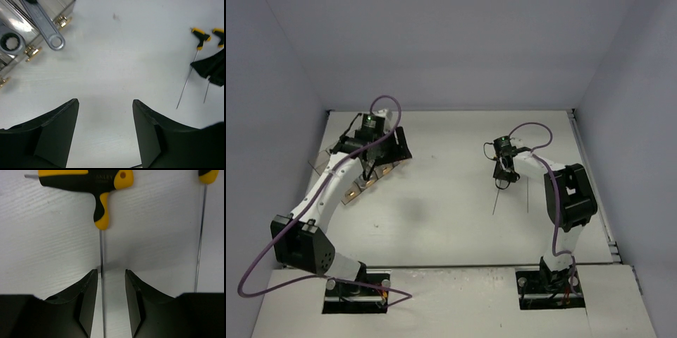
[request] What's the approach-axis offset to the T-handled hex key at x=86, y=179 from the fingertips?
A: 1.9 inches
B: 3.0 inches
C: 1.2 inches
[reply] C
[request] Verify: TCP axis passes within 1 inch of the T-handled hex key at x=86, y=179.
A: No
B: Yes
[reply] A
